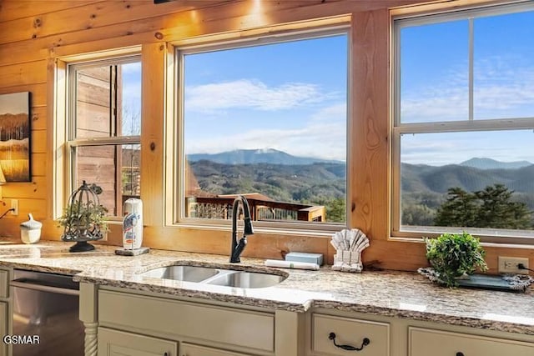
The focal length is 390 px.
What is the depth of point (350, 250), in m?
1.984
